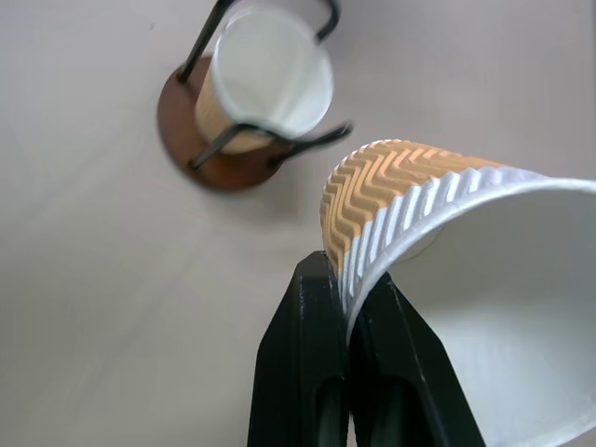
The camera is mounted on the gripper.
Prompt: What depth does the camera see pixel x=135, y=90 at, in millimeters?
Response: 258 millimeters

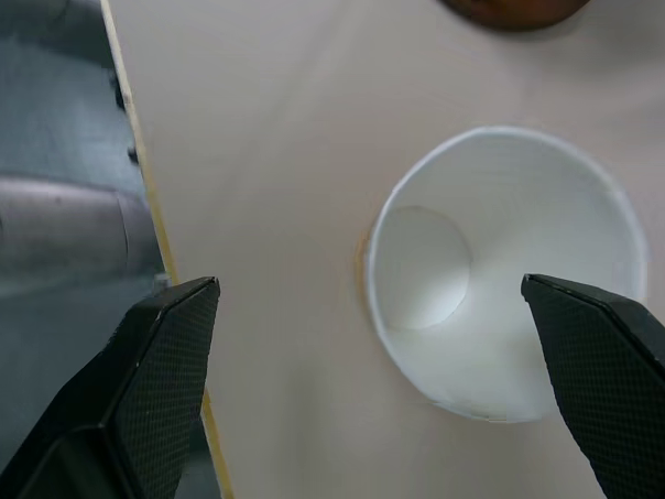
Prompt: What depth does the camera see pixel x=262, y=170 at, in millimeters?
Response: 184 millimeters

